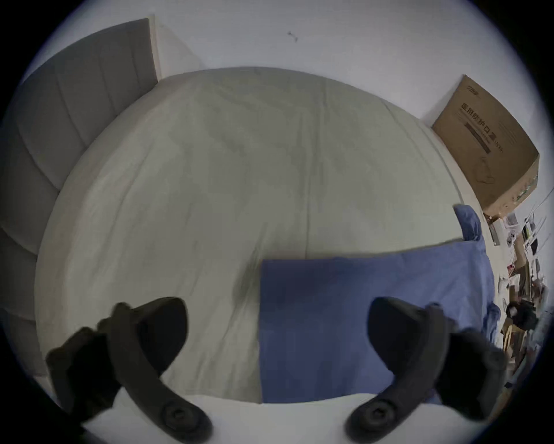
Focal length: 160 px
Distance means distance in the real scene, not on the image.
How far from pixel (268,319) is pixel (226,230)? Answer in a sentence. Measured point to point, pixel (226,230) and pixel (268,319) are 8.9 cm apart.
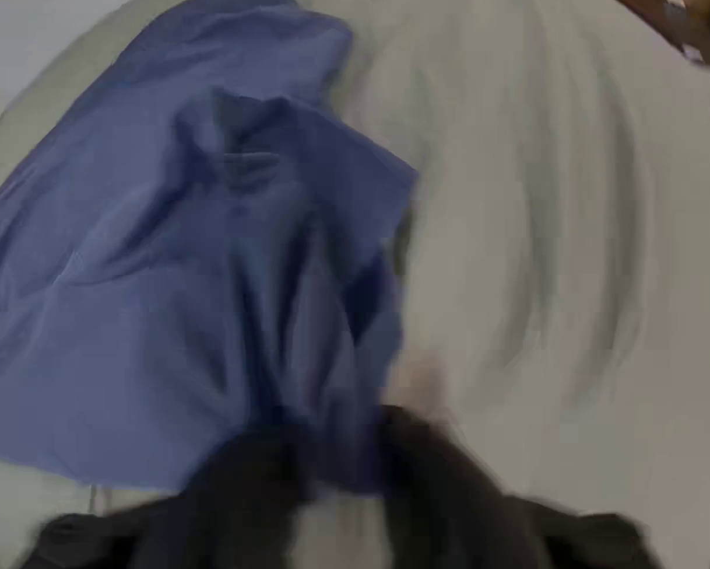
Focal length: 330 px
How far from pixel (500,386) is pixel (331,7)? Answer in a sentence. Measured point to point, pixel (331,7) and pixel (500,386) are 29.5 cm apart.
